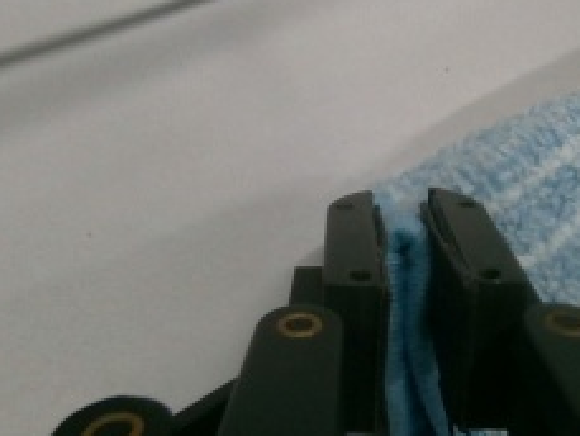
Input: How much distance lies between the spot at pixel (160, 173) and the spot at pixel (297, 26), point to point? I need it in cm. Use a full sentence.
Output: The actual distance between the spot at pixel (160, 173) and the spot at pixel (297, 26) is close to 5 cm.
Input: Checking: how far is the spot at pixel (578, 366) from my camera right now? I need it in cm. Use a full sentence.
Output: Looking through the camera, the spot at pixel (578, 366) is about 5 cm away.
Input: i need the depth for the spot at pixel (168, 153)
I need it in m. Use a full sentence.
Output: The spot at pixel (168, 153) sits 0.11 m from the camera.
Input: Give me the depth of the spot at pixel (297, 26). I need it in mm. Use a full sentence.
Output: The spot at pixel (297, 26) lies at roughly 131 mm from the camera.
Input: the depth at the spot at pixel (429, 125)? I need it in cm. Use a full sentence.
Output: The distance from the camera to the spot at pixel (429, 125) is 13 cm.
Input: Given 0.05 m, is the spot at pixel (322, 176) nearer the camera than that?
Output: no
